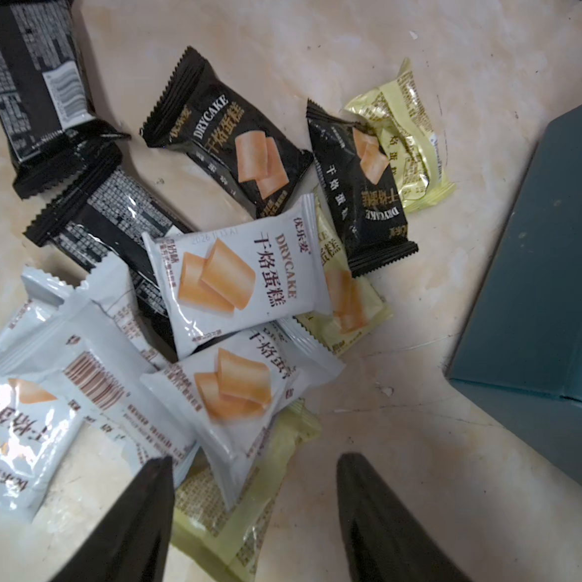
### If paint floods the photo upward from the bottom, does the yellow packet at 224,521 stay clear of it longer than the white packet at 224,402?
no

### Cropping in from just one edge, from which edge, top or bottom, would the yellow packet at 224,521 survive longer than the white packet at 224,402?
top

